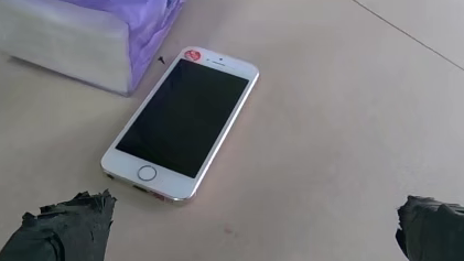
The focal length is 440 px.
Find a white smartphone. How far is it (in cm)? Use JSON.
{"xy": [164, 151], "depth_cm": 24.2}
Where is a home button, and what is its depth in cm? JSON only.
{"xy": [147, 173], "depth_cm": 23.3}
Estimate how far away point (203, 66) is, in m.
0.285
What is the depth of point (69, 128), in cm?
25.6
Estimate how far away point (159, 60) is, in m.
0.295
